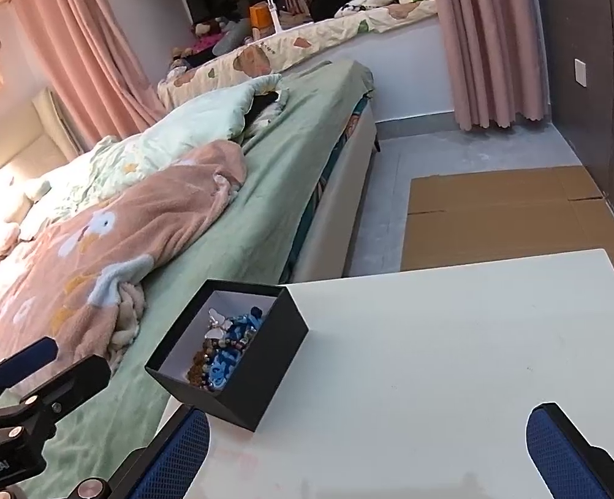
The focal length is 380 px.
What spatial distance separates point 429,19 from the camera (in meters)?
1.367

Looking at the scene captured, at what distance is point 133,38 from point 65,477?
2.243 meters

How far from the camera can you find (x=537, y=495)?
0.165 meters

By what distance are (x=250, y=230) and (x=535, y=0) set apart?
1523 mm

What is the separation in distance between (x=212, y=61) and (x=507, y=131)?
4.926 feet

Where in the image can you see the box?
(263, 376)

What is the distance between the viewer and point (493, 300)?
11.83 inches

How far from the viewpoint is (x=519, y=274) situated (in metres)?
0.309

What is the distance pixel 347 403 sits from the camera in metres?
0.281

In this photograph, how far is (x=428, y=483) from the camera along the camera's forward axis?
0.205 metres

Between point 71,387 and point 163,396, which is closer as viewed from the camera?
point 71,387

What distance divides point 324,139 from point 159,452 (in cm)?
94.0

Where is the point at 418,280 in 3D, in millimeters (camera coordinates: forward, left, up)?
(356, -109, -29)

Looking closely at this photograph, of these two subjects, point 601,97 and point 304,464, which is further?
point 601,97

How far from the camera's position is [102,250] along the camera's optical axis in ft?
1.845

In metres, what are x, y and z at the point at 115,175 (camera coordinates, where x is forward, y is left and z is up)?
(0.998, 0.567, 0.229)

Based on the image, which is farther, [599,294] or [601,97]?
[601,97]

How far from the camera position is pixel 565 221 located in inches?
36.60
